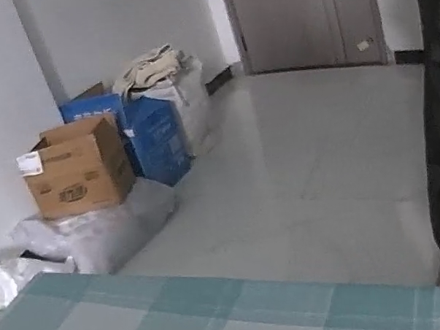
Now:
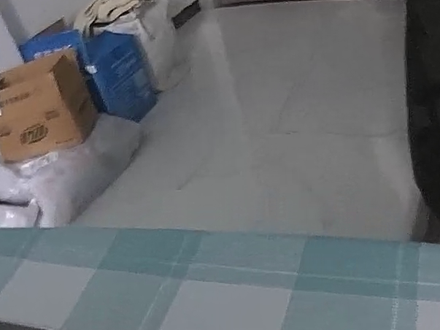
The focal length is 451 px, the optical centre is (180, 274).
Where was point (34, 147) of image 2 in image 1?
[73, 206]
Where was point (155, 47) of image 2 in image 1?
[190, 114]
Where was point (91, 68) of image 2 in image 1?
[129, 132]
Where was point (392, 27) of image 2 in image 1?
[413, 92]
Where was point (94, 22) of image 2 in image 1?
[132, 87]
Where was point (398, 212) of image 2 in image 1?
[421, 272]
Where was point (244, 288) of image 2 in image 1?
[281, 327]
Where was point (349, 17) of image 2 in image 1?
[374, 83]
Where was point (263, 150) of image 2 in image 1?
[293, 215]
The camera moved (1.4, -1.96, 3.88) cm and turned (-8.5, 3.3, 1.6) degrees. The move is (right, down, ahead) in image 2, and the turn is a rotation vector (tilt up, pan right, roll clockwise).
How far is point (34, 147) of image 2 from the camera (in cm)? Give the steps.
In image 1: (73, 206)
Lens distortion: too large to triangulate
Depth by eye: about 114.5 cm
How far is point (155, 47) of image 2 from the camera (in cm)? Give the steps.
In image 1: (190, 114)
Lens distortion: too large to triangulate
Depth by eye: about 141.7 cm
